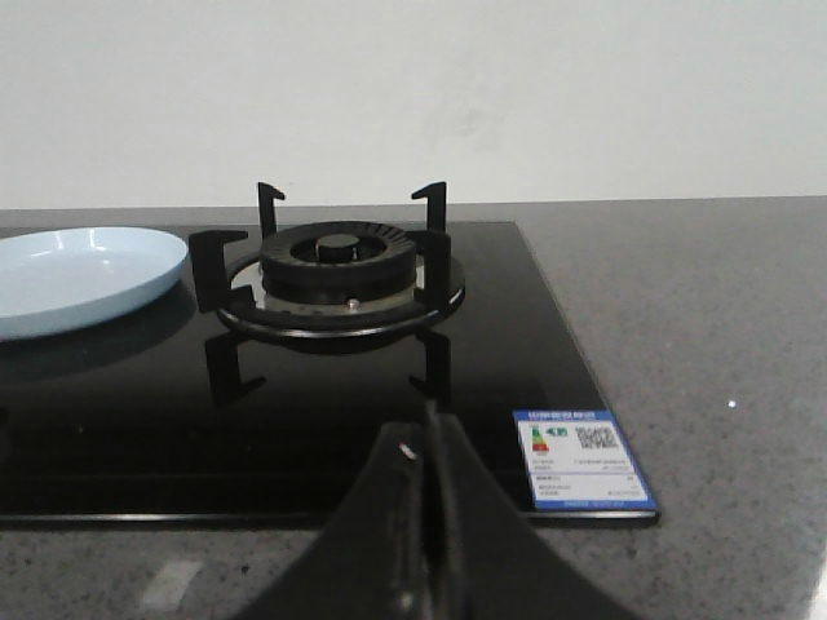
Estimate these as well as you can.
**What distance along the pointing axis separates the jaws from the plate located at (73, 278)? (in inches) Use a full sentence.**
The plate located at (73, 278) lies ahead of the gripper tips, along the gripper axis, by 13.7 in.

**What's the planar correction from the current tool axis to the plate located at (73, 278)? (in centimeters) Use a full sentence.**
It's 25.4 cm left and 8.4 cm down in the gripper's frame.

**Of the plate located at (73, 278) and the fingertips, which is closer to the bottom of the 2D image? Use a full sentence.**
The fingertips are closer to the bottom edge than the plate located at (73, 278).

